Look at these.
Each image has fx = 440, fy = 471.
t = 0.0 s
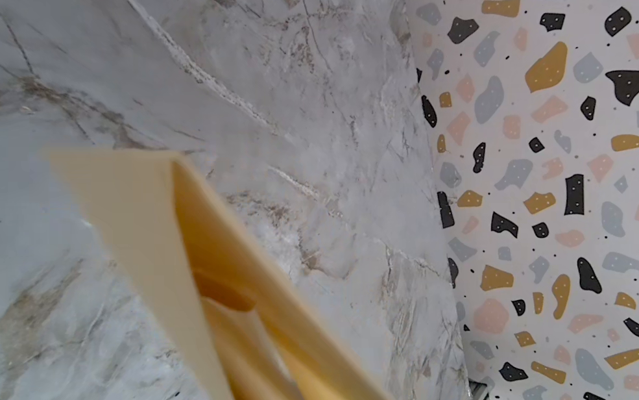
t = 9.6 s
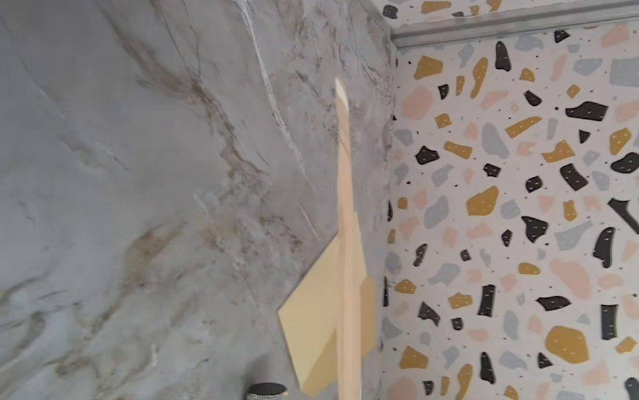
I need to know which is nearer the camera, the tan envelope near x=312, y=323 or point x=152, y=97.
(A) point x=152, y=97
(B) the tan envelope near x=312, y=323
A
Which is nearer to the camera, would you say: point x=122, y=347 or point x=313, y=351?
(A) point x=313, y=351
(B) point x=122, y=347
B
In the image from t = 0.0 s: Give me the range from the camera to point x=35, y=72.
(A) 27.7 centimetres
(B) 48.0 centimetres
A
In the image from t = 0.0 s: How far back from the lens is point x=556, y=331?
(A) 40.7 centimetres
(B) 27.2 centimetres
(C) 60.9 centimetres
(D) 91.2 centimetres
C
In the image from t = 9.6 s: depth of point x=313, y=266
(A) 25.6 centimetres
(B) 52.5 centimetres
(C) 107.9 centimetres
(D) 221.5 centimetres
B
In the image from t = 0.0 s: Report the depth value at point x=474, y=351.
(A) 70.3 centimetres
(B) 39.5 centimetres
A
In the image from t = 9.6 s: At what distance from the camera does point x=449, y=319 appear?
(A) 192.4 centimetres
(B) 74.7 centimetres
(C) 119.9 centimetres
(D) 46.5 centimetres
B
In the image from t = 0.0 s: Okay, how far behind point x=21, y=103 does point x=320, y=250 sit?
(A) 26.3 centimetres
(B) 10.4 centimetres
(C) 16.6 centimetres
C
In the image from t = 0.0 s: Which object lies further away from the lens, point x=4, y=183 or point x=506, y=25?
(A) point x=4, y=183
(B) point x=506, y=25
B
